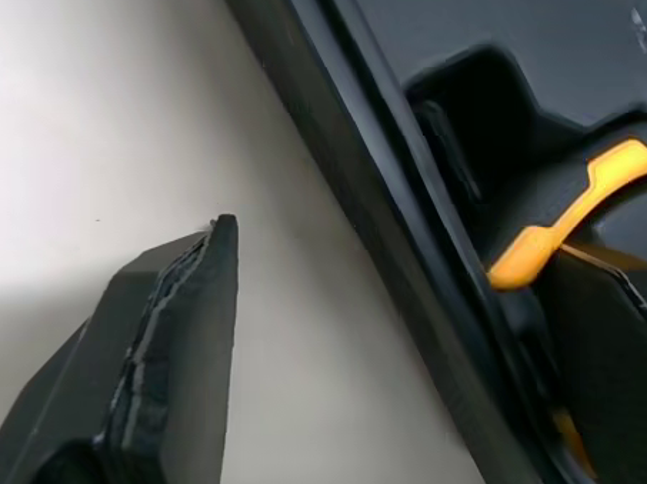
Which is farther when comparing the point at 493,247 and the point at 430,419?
the point at 430,419

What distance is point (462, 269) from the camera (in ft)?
0.246

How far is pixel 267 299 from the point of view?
0.338 feet

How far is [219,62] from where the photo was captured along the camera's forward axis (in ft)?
0.333

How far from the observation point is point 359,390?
0.353 feet

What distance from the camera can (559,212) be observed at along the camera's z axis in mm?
78

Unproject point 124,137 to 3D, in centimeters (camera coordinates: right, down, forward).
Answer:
(-3.4, -1.8, 9.7)

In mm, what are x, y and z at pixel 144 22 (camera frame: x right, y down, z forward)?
(-31, -38, 98)

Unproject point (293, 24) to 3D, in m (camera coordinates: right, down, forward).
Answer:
(-0.004, -0.029, 0.075)

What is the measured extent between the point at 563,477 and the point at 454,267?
0.040m

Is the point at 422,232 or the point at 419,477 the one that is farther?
the point at 419,477

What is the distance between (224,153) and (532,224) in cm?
5.4

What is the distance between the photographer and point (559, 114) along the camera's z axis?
3.29 inches

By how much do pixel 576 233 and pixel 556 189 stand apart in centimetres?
1.9

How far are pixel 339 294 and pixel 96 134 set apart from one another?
0.051 metres

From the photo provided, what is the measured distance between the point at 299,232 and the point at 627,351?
5.9cm

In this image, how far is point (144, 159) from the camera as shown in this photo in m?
0.098

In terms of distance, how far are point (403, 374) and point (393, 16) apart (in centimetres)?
6.7

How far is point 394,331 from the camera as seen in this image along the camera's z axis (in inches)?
4.32

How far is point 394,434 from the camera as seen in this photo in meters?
0.109
